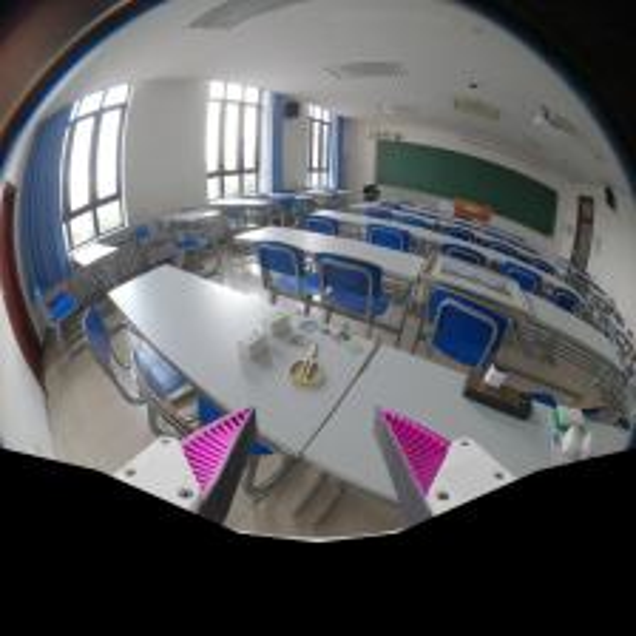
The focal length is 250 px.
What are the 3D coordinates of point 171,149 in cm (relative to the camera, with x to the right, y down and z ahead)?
(-207.3, -237.5, 239.7)

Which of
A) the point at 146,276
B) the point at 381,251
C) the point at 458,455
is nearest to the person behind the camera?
the point at 458,455

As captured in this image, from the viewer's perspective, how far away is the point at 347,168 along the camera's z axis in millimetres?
6323

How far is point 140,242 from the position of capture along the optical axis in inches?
101.05

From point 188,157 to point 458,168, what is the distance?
6.18 metres

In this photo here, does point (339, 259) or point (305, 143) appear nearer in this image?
point (339, 259)

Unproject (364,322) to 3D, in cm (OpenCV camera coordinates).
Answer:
(29.5, 3.3, 156.5)

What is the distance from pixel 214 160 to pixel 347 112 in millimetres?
3870

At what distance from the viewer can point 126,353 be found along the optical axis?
161.2cm

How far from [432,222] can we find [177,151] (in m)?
3.61

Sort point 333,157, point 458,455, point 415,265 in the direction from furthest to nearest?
point 333,157
point 415,265
point 458,455

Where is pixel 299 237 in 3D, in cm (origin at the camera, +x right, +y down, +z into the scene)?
(-12.8, -54.3, 162.7)

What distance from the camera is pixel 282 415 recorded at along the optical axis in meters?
0.49

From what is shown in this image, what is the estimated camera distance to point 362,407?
51.0cm

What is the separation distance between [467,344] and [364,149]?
6759 mm

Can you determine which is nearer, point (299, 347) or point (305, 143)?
point (299, 347)

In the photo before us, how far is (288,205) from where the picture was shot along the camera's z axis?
391.5 centimetres

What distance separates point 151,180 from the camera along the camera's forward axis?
7.853 feet

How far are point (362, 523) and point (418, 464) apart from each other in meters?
1.14

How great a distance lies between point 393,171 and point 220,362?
7000 mm

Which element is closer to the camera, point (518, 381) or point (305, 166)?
point (518, 381)

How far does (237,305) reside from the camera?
847mm

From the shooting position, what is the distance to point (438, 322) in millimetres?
1041
